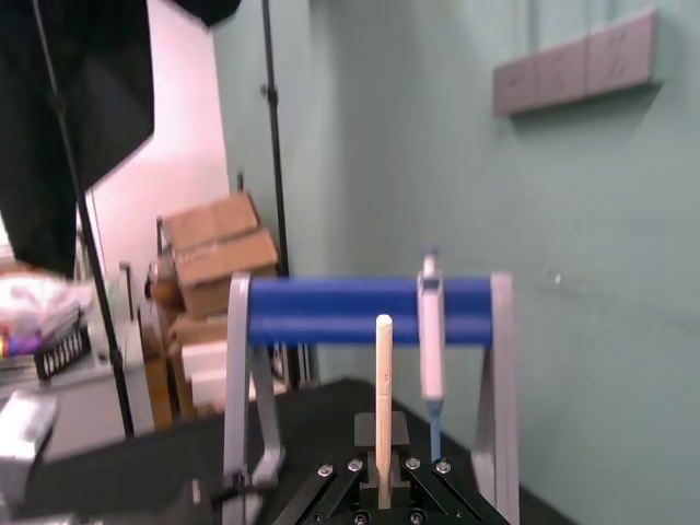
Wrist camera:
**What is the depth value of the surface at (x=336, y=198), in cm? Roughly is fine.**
141 cm

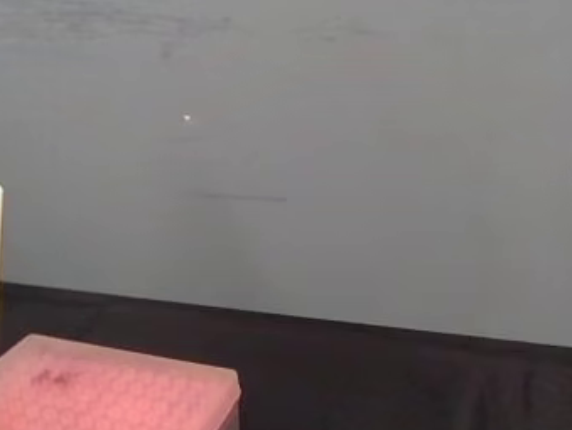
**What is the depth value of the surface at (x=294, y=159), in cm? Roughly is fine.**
71 cm

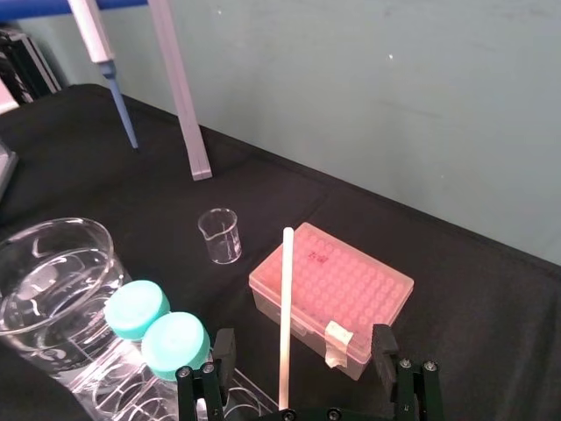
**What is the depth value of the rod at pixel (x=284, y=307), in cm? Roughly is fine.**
18 cm

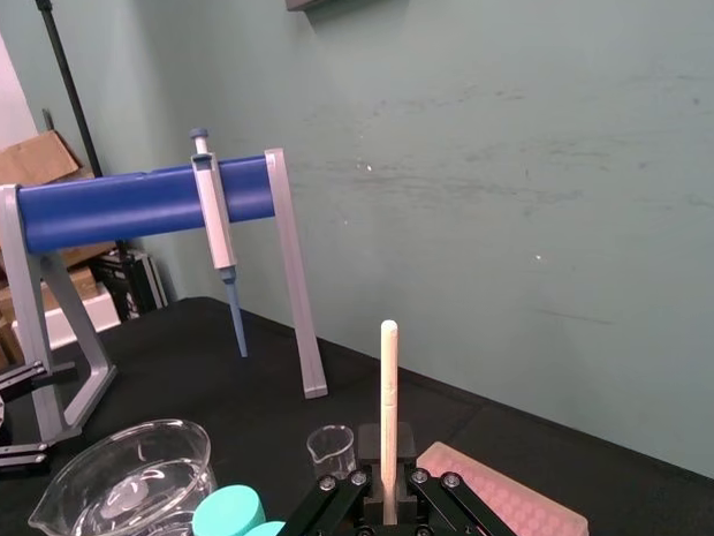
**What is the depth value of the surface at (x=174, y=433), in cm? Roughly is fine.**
31 cm

